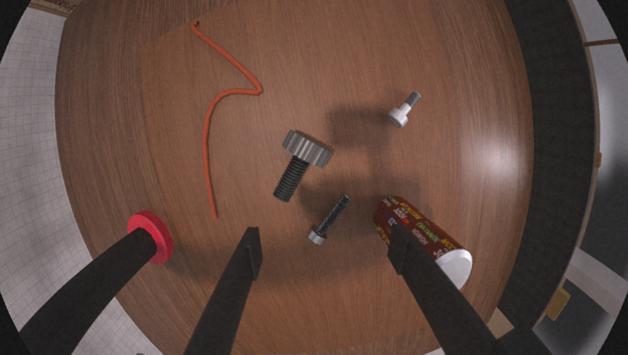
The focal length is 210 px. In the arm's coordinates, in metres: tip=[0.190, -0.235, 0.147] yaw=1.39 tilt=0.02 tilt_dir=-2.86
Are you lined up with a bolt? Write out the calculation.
Bolt: at (298, 164)
Where the gripper would land: (318, 186)
Offset right in the picture ≈ -0.022 m
Offset up in the picture ≈ 0.032 m
Picture right, in the arm's axes = (cos(yaw), sin(yaw)) = (cos(1.39), sin(1.39)) = (0.180, 0.984)
Picture up, in the arm's axes = (-sin(yaw), cos(yaw)) = (-0.984, 0.180)
Move = offset right * picture right + offset up * picture up = -0.022 * (0.180, 0.984) + 0.032 * (-0.984, 0.180) = (-0.035, -0.016) m
Target = tip + move = (0.190, -0.235) + (-0.035, -0.016) = (0.155, -0.251) m
Distance to move = sqrt((-0.035)^2 + (-0.016)^2) = 0.038 m
Lined up (within 0.02 m)? 0.038 >= 0.02, so no
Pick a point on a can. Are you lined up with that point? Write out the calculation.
Can: at (425, 234)
Where the gripper would land: (318, 186)
Offset right in the picture ≈ 0.083 m
Offset up in the picture ≈ -0.013 m
Picture right, in the arm's axes = (cos(yaw), sin(yaw)) = (cos(1.39), sin(1.39)) = (0.180, 0.984)
Picture up, in the arm's axes = (-sin(yaw), cos(yaw)) = (-0.984, 0.180)
Move = offset right * picture right + offset up * picture up = 0.083 * (0.180, 0.984) + (-0.013) * (-0.984, 0.180) = (0.028, 0.079) m
Target = tip + move = (0.190, -0.235) + (0.028, 0.079) = (0.218, -0.156) m
Distance to move = sqrt(0.028^2 + 0.079^2) = 0.084 m
Lined up (within 0.02 m)? 0.084 >= 0.02, so no
